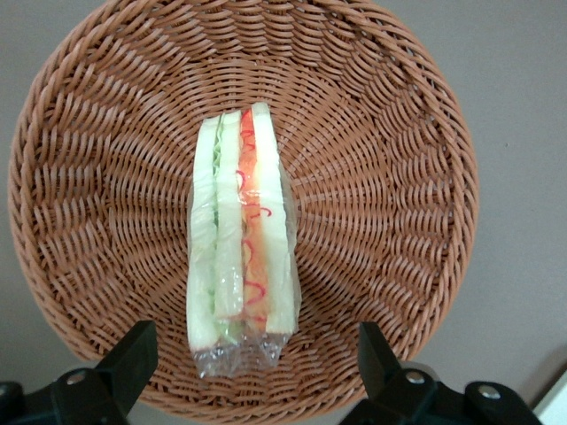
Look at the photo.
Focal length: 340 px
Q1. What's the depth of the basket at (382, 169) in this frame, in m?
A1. 0.251m or so.

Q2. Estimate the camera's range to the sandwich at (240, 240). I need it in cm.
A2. I'd estimate 16.8cm.

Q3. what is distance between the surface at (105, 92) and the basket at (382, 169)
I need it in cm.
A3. About 19.7cm, straight-line.

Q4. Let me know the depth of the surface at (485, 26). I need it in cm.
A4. The depth is 25.1cm.

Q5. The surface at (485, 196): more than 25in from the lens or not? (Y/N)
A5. N

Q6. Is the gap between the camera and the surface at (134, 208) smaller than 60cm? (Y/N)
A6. Y

